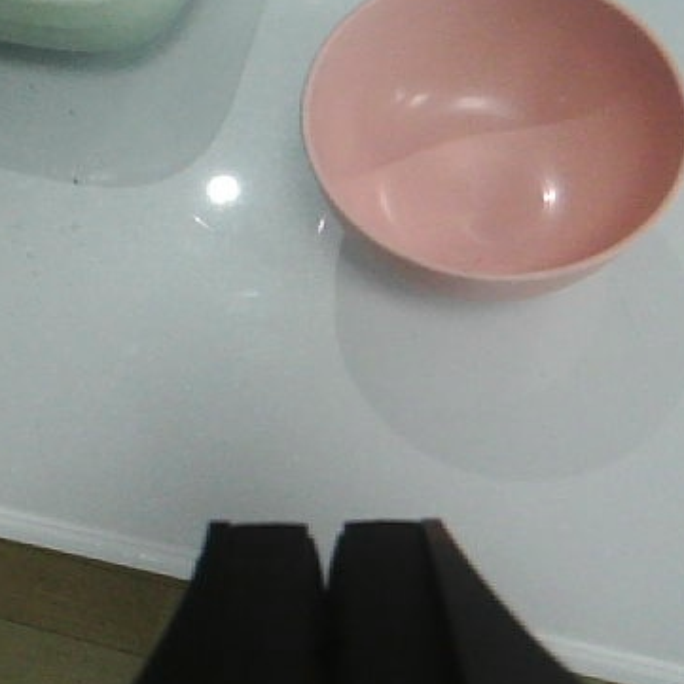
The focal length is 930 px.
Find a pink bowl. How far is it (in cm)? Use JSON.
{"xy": [497, 120], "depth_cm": 37.8}
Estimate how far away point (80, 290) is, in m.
0.37
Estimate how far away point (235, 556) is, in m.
0.10
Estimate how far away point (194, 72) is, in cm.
41.3
